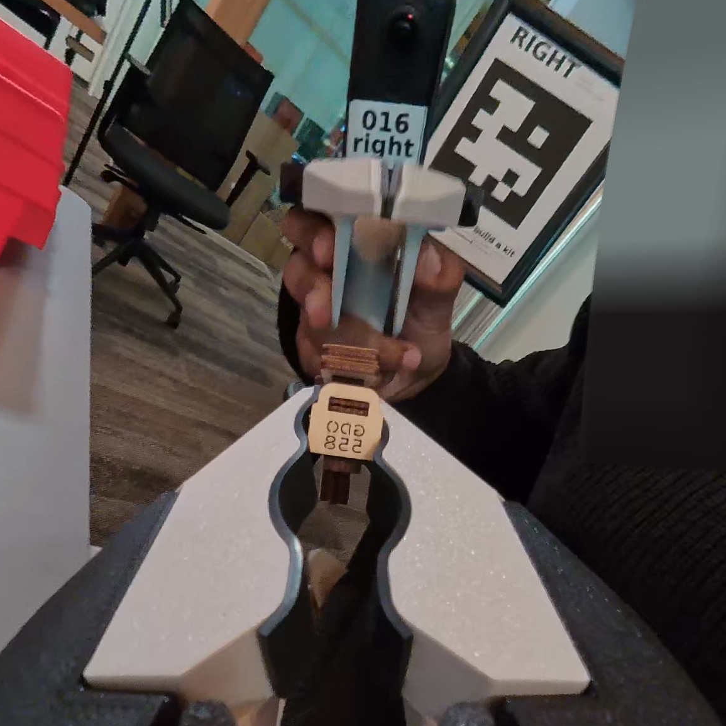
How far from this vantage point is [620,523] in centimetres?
23.7

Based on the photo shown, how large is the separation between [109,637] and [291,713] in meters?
0.217

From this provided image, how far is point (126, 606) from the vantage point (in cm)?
6.7

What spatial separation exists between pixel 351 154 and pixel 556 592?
0.876ft

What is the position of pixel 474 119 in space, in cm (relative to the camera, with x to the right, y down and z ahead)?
(14.5, -31.5, 74.8)

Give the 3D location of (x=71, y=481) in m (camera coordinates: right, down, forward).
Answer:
(-0.129, 0.053, 0.213)

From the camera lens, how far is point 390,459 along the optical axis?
104 millimetres

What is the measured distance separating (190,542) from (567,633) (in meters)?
0.059

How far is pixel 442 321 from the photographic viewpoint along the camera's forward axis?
0.275 m

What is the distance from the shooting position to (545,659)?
6.2 centimetres

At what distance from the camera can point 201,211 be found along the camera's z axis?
2.064 meters

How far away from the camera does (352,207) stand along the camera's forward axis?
0.161m

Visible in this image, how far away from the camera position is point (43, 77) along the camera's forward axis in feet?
1.423

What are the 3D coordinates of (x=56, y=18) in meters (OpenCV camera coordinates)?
(-0.897, -0.973, 1.625)

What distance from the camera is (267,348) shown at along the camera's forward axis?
2.904 metres
